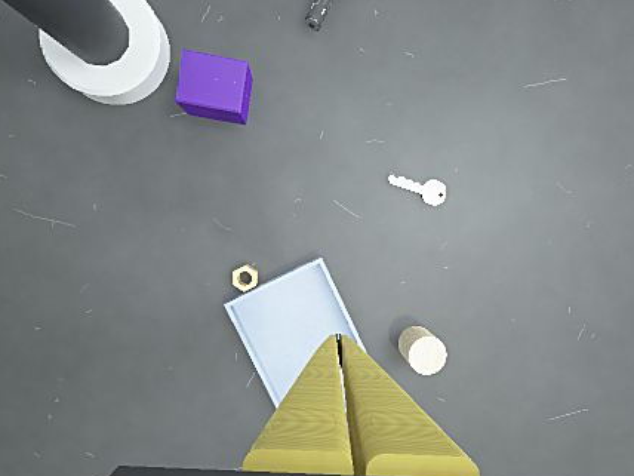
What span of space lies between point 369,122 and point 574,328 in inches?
11.04

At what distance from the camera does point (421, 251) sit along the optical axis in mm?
265

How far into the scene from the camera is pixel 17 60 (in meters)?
0.234

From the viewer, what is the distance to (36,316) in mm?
244

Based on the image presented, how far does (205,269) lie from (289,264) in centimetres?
7.4

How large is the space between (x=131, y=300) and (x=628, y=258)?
46.9 cm

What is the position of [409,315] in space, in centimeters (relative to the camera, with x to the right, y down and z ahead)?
(8.6, 7.2, 26.7)

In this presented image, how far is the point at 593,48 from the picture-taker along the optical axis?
26.8 cm

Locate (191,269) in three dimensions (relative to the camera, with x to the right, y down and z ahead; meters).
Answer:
(-0.110, 0.027, 0.252)

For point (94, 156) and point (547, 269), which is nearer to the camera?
point (94, 156)

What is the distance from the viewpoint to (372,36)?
0.253 m

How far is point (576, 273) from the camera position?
27.7 centimetres

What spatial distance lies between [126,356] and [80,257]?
9.4cm

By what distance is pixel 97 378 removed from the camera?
0.250 m

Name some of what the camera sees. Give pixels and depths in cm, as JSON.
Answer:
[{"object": "tray", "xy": [289, 324], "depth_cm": 25.7}, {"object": "cylinder", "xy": [422, 350], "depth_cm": 24.3}, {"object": "key", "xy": [424, 190], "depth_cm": 25.9}, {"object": "nut", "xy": [245, 285], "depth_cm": 24.7}, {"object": "block", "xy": [214, 86], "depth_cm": 21.7}]

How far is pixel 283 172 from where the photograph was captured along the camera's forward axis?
0.831ft
